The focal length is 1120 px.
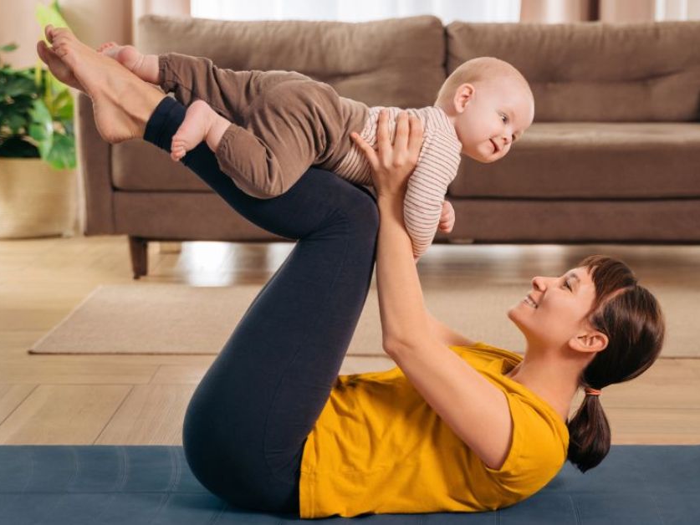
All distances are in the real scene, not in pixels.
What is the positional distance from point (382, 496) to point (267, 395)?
24 centimetres

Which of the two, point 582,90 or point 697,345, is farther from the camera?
point 582,90

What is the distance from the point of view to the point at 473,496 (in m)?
1.64

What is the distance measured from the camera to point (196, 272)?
4.05 metres

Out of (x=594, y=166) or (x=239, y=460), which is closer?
(x=239, y=460)

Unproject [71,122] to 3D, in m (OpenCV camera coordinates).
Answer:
(-1.15, -0.58, 4.69)

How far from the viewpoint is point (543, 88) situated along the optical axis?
14.1ft

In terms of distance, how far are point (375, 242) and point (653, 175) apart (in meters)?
2.29

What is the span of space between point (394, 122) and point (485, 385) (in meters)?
0.40

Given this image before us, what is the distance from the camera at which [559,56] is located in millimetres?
4299

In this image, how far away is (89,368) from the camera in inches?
111

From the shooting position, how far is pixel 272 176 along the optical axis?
1.48m

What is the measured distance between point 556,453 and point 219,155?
616 millimetres

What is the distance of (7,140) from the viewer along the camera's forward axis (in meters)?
4.66

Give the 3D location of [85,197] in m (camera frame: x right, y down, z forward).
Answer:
(-0.89, -0.22, 3.80)

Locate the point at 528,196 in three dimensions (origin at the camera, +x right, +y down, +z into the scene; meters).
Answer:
(0.59, -0.22, 3.69)

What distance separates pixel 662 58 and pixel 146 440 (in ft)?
9.31

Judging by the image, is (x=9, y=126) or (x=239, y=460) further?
(x=9, y=126)

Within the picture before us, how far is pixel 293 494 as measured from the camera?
64.4 inches

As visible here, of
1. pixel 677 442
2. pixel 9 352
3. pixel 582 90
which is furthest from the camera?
pixel 582 90

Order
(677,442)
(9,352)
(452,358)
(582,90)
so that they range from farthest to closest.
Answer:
(582,90)
(9,352)
(677,442)
(452,358)

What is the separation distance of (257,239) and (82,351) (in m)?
0.99

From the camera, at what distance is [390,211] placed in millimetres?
1586
